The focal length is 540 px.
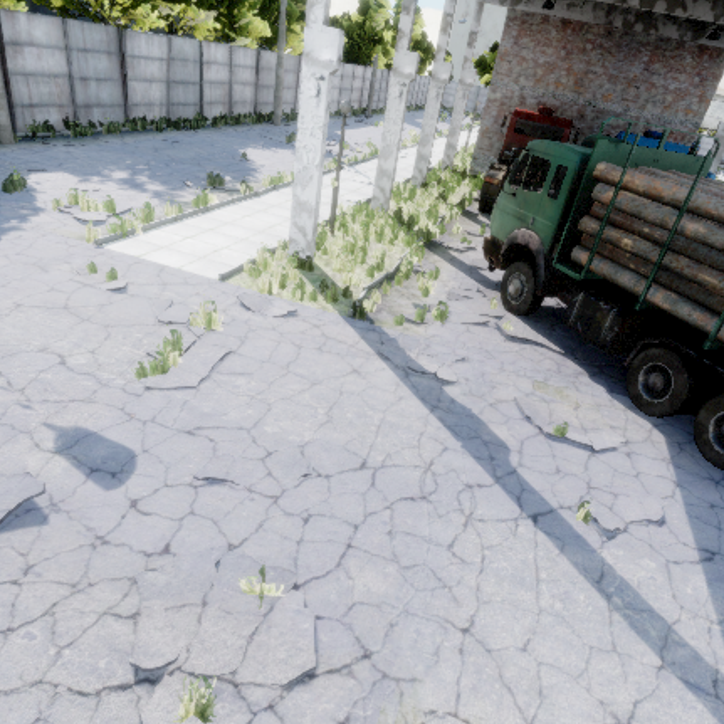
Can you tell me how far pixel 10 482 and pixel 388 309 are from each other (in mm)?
8096

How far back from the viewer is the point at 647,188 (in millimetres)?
9382

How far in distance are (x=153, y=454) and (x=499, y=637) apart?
15.1 ft

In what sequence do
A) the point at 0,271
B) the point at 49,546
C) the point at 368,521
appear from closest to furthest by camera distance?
the point at 49,546
the point at 368,521
the point at 0,271

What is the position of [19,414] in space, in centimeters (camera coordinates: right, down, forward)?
(-439, 72, 706)

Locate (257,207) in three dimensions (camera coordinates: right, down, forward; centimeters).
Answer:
(-326, -478, 1795)

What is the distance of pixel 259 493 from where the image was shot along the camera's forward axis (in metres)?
6.39

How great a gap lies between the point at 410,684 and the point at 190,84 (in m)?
31.8

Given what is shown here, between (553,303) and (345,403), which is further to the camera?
(553,303)

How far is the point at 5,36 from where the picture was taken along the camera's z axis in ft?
65.6

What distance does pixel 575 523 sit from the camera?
6.72m

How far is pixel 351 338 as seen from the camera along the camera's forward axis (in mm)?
10575

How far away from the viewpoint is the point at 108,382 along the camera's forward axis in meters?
8.00

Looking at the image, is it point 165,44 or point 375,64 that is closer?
point 165,44

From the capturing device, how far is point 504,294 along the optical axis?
13352 millimetres

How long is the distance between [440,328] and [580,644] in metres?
7.53

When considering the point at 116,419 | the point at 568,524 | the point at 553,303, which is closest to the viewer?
the point at 568,524

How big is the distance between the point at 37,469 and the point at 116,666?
2844 mm

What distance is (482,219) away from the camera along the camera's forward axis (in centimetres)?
2215

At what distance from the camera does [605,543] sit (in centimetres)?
646

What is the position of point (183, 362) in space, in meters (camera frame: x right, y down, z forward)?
(-2.82, 0.06, 8.76)

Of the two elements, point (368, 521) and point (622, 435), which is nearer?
point (368, 521)

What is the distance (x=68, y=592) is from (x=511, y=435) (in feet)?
20.5
